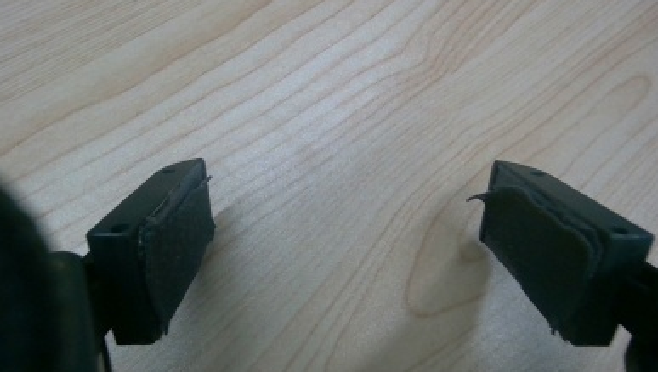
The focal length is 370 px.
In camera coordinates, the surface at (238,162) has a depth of 11.6 cm.
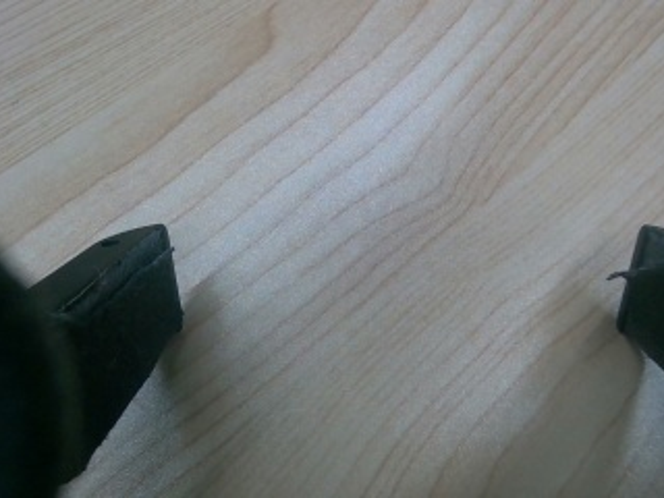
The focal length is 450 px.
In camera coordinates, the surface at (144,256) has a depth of 7.8 cm.
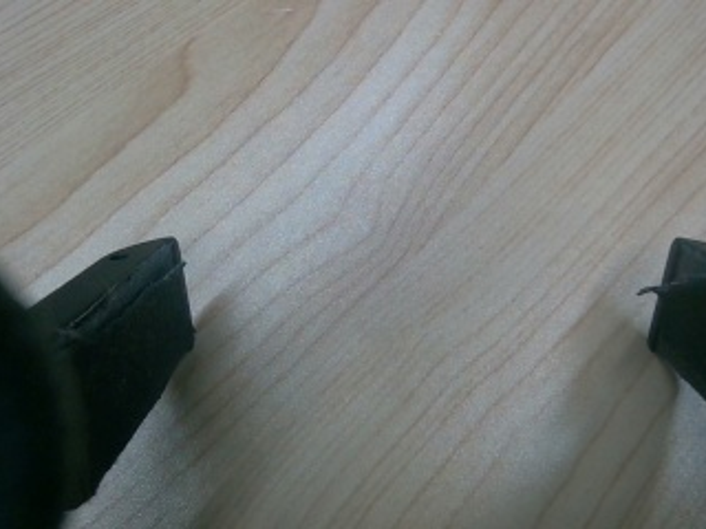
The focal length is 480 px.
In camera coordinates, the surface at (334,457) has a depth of 9.2 cm.
